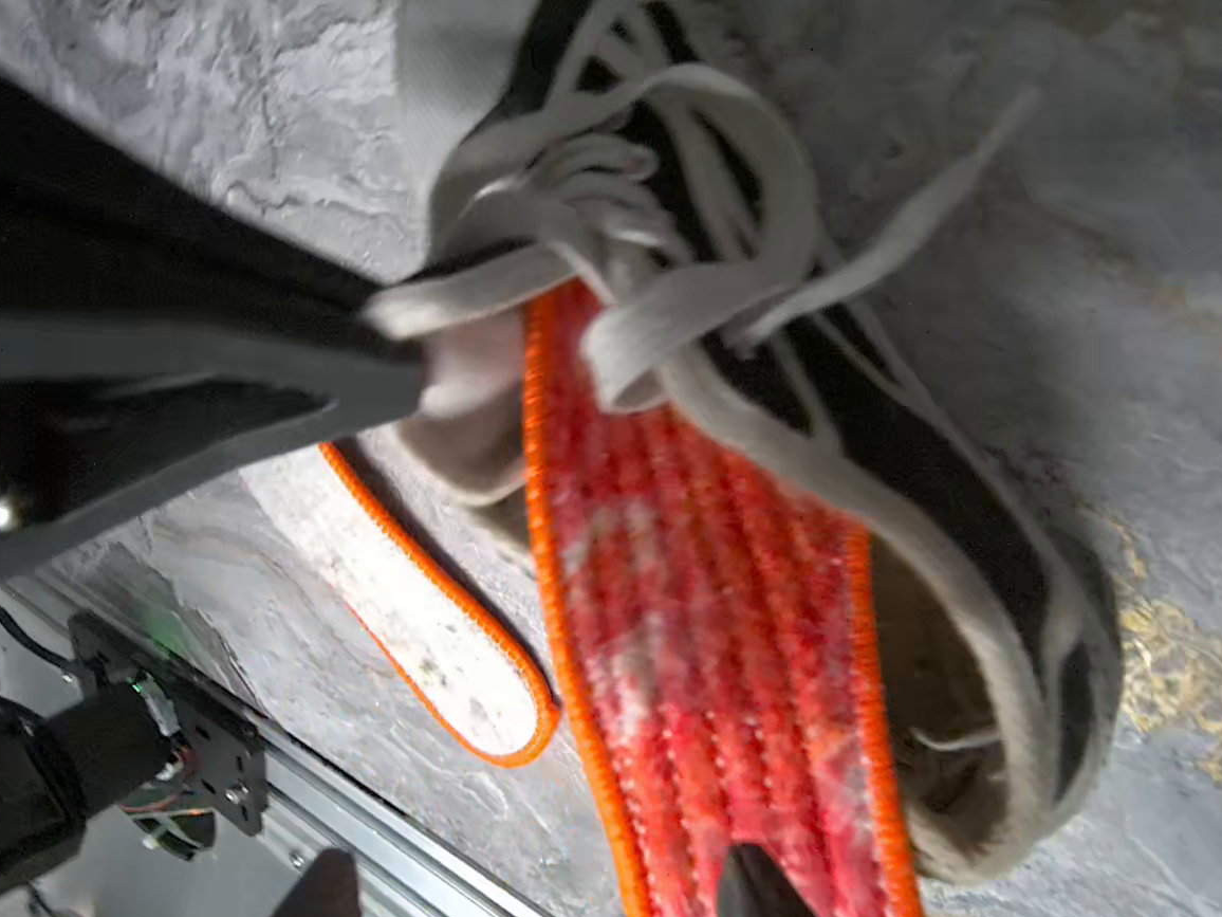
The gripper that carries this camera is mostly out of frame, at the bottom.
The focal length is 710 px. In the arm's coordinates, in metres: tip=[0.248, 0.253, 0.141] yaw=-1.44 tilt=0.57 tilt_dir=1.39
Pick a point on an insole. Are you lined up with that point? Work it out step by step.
Insole: pixel (713, 580)
Where the gripper would land: (679, 710)
Gap right in the picture: about 0.001 m
Gap up in the picture: about 0.020 m
Picture right, in the arm's axes = (cos(yaw), sin(yaw)) = (cos(-1.44), sin(-1.44)) = (0.130, -0.991)
Picture up, in the arm's axes = (-sin(yaw), cos(yaw)) = (0.991, 0.130)
Move = gap right * picture right + gap up * picture up = 0.001 * (0.130, -0.991) + 0.020 * (0.991, 0.130) = (0.020, 0.002) m
New position = tip + move = (0.248, 0.253) + (0.020, 0.002) = (0.268, 0.255) m
Length of the move = sqrt(0.020^2 + 0.002^2) = 0.02010 m
Lined up (within 0.02 m)? 0.02010 >= 0.02, so no
